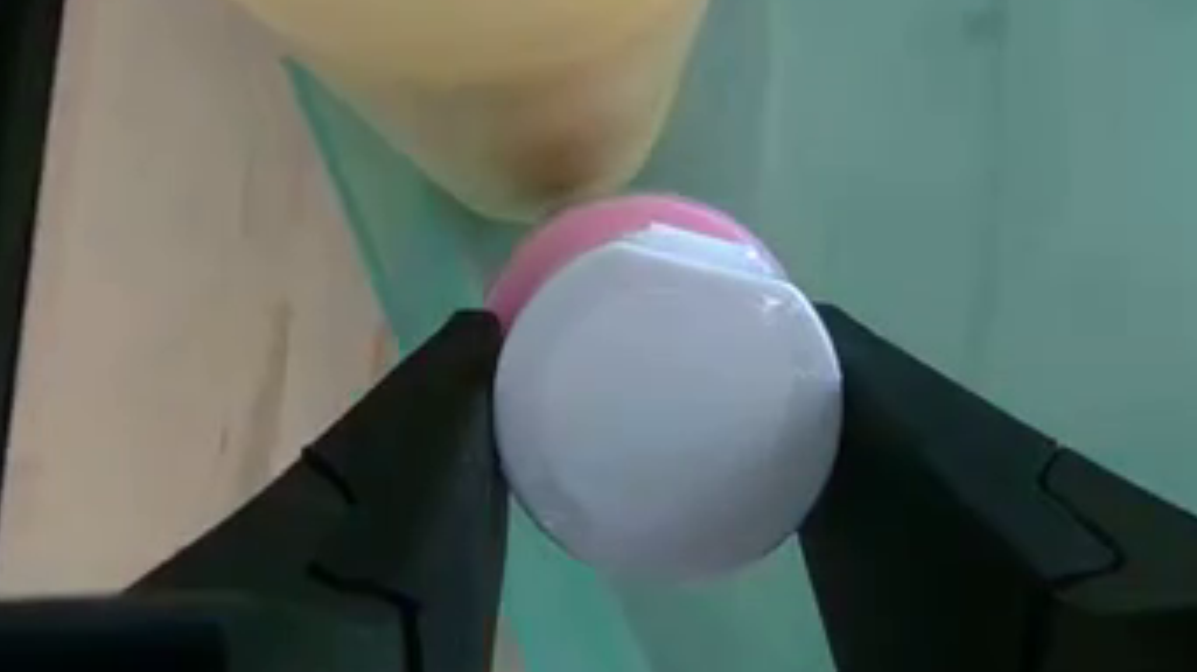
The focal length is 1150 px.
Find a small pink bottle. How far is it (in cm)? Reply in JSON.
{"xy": [593, 253], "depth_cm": 9.1}
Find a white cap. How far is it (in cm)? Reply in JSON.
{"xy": [666, 404], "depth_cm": 8.8}
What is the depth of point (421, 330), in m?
0.217
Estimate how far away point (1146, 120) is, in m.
0.218
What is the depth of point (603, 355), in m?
0.089
